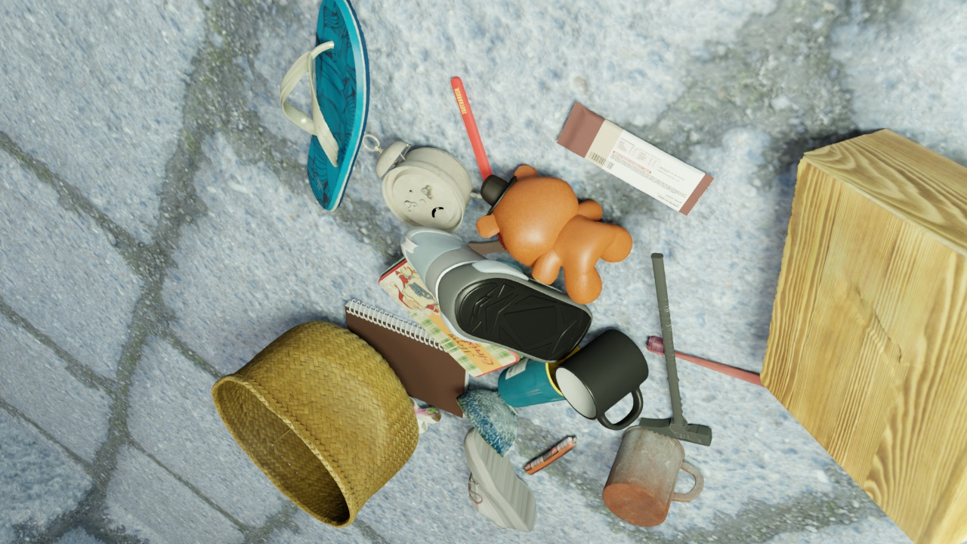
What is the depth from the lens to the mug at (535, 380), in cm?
94.6
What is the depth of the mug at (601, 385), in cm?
85.8
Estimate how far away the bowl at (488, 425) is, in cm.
103.9
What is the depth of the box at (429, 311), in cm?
94.5
